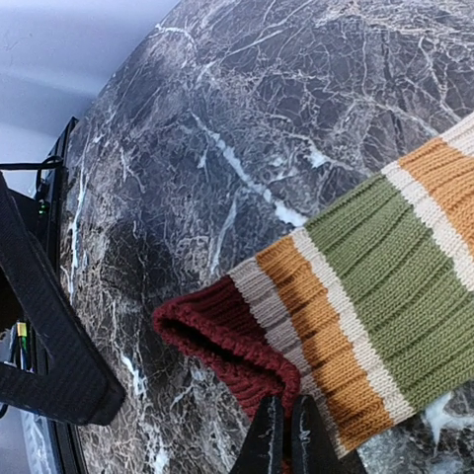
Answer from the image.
Q: How far off is the sock at [472, 246] from the hand's fingertips? Give it in cm.
A: About 7.0 cm.
